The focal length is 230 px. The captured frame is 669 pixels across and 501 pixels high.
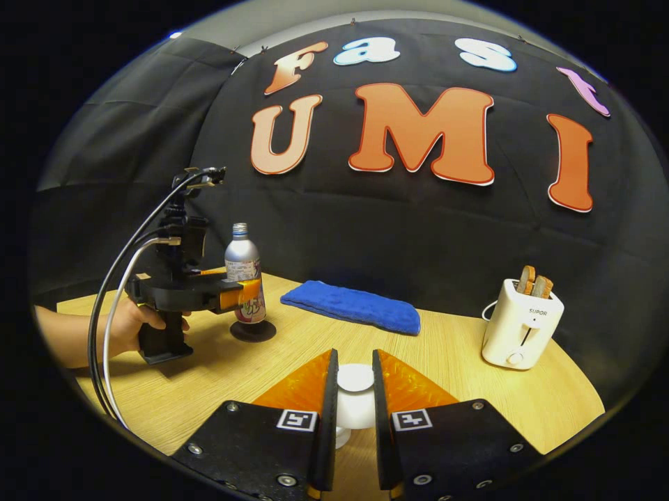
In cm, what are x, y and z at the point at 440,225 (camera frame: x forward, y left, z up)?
(51.9, -26.6, 7.5)

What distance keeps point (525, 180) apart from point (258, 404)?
2.092 feet

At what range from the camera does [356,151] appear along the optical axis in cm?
58.1

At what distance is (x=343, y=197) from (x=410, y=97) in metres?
0.402

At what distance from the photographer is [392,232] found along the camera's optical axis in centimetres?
58.5

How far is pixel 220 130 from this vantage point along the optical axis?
876 mm

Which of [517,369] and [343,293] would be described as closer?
[517,369]

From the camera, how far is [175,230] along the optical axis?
22.7 cm

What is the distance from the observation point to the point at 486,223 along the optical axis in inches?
17.90

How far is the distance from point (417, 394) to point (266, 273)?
825mm

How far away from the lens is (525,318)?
0.259m

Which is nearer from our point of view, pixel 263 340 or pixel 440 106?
pixel 263 340

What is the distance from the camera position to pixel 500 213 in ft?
1.406

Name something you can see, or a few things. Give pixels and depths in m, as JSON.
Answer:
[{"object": "blue towel", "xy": [351, 306], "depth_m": 0.560}, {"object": "white teacup lid", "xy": [355, 379], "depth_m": 0.111}, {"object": "white toaster", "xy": [521, 323], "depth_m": 0.264}]

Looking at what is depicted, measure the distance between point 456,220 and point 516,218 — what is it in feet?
0.539

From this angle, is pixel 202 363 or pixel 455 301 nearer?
pixel 202 363

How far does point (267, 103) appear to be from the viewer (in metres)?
0.716

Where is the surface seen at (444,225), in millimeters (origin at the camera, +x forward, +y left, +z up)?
(513, -278, 75)
